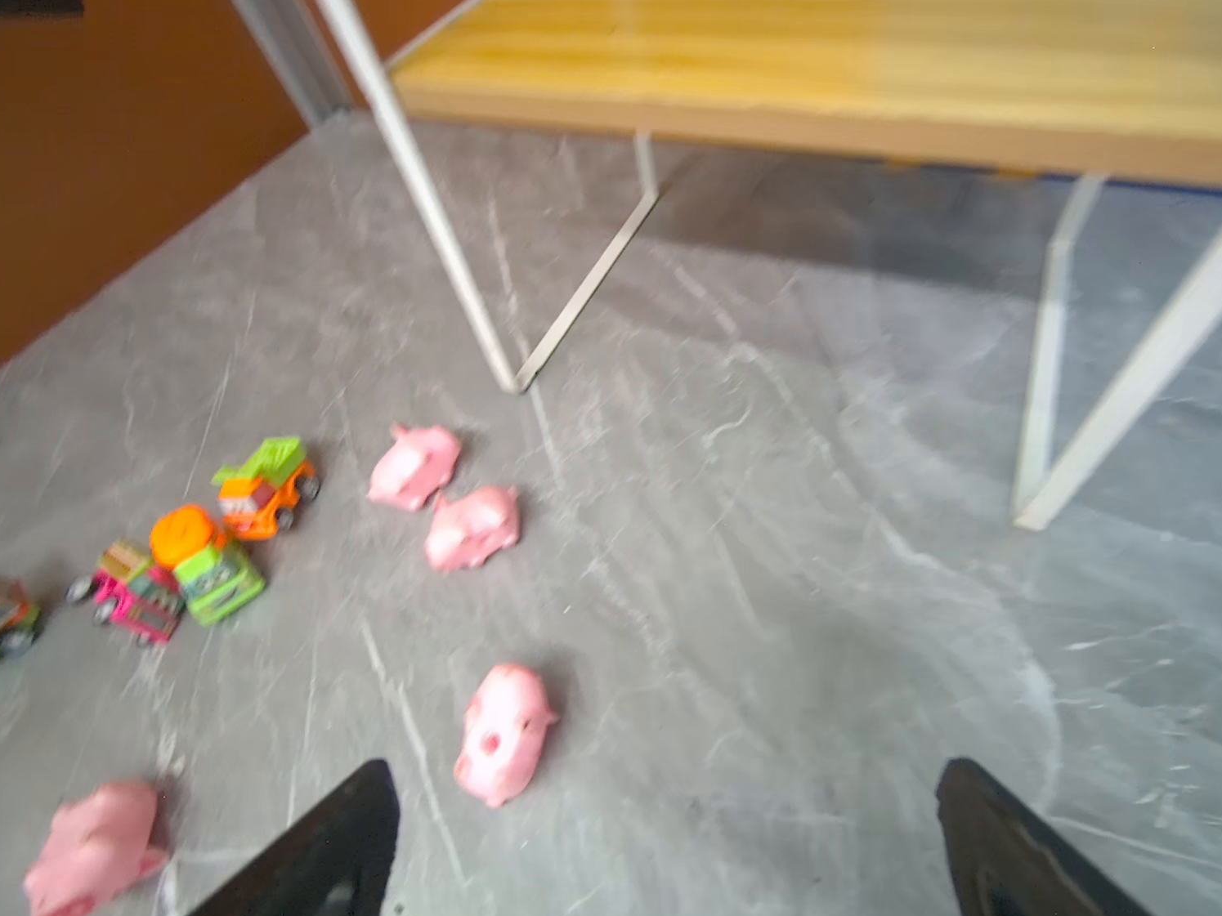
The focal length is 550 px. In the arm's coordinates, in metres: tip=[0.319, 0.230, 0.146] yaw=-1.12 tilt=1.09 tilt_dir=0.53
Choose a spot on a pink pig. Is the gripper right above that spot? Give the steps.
Pink pig: pixel (508, 711)
Where the gripper would land: (714, 842)
Offset right in the picture ≈ -0.074 m
Offset up in the picture ≈ 0.039 m
Picture right, in the arm's axes = (cos(yaw), sin(yaw)) = (cos(-1.12), sin(-1.12)) = (0.436, -0.900)
Picture up, in the arm's axes = (-sin(yaw), cos(yaw)) = (0.900, 0.436)
Move = offset right * picture right + offset up * picture up = -0.074 * (0.436, -0.900) + 0.039 * (0.900, 0.436) = (0.003, 0.084) m
New position = tip + move = (0.319, 0.230) + (0.003, 0.084) = (0.322, 0.314) m
Length of the move = sqrt(0.003^2 + 0.084^2) = 0.084 m
Lined up (within 0.02 m)? 0.084 >= 0.02, so no
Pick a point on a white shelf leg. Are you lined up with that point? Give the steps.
White shelf leg: pixel (1194, 310)
Where the gripper would land: (714, 842)
Offset right in the picture ≈ 0.147 m
Offset up in the picture ≈ 0.107 m
Picture right, in the arm's axes = (cos(yaw), sin(yaw)) = (cos(-1.12), sin(-1.12)) = (0.436, -0.900)
Picture up, in the arm's axes = (-sin(yaw), cos(yaw)) = (0.900, 0.436)
Move = offset right * picture right + offset up * picture up = 0.147 * (0.436, -0.900) + 0.107 * (0.900, 0.436) = (0.160, -0.086) m
New position = tip + move = (0.319, 0.230) + (0.160, -0.086) = (0.479, 0.144) m
Length of the move = sqrt(0.160^2 + (-0.086)^2) = 0.182 m
Lined up (within 0.02 m)? 0.182 >= 0.02, so no
